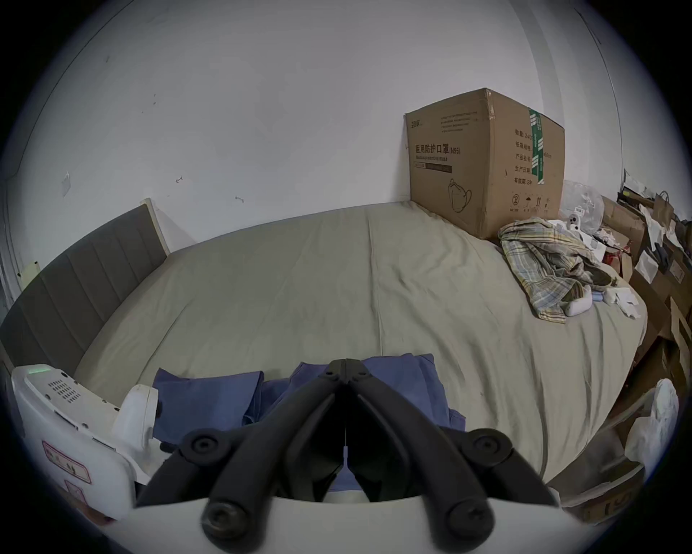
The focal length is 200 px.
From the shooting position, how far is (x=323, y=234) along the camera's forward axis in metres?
0.73

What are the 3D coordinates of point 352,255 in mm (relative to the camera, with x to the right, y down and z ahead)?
(18, -60, 564)

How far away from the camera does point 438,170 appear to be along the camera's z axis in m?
0.73

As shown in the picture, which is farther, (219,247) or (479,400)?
(219,247)

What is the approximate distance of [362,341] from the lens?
31.4cm

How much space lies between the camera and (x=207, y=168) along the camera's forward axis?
812 mm

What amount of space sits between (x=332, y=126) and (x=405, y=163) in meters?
0.44

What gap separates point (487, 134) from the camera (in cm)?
41.0

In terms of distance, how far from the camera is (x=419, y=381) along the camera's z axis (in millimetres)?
224

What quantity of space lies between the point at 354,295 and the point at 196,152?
1.11 metres

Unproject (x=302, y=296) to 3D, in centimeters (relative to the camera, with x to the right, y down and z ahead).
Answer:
(-9.2, 4.0, 43.3)

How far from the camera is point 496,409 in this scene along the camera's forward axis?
0.18 m

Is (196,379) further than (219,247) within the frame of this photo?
No

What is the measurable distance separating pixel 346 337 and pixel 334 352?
35 millimetres

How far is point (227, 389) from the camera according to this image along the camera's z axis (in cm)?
23.2

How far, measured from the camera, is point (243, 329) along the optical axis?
0.36m

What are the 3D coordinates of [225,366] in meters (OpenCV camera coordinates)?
(-0.203, 0.150, 0.287)

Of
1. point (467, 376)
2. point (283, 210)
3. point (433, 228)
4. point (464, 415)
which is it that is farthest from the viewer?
point (283, 210)

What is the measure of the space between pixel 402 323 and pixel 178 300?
0.61m

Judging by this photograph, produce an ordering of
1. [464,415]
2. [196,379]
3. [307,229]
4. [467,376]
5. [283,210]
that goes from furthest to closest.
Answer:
[283,210]
[307,229]
[196,379]
[467,376]
[464,415]

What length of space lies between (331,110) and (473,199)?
0.78m

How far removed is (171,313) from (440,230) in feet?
2.89

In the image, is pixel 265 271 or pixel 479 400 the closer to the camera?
pixel 479 400
